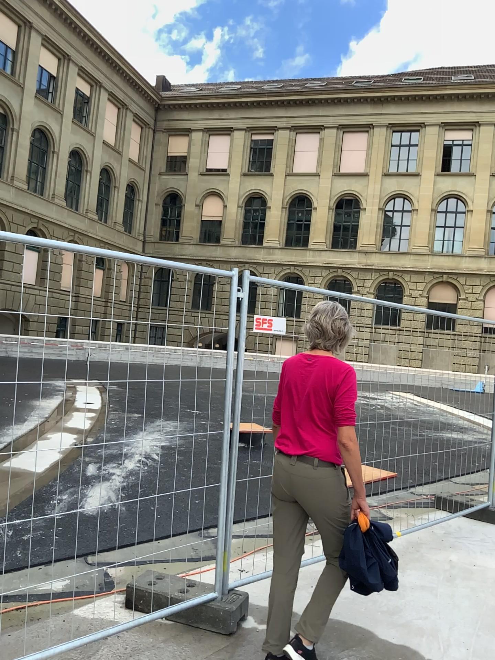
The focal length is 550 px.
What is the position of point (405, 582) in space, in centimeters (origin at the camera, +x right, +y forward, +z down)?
(107, 378, 175)

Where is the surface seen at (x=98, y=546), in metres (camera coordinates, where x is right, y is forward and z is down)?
(-1.04, 3.80, 1.51)

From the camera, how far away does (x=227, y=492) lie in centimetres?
307

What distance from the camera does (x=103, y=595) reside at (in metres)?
3.24

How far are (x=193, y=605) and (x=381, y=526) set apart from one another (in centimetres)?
118

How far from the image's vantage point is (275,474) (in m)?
2.64

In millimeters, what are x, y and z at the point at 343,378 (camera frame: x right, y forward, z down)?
(436, 2539, 236)

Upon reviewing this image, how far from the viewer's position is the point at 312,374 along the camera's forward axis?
2574 millimetres

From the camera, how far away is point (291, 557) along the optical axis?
8.84ft

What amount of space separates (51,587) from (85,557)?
0.47m

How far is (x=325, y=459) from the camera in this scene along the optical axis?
8.31ft

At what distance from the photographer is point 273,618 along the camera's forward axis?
257 cm

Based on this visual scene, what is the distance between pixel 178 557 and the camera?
3887mm

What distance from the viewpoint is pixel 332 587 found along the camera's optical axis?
2.65 metres
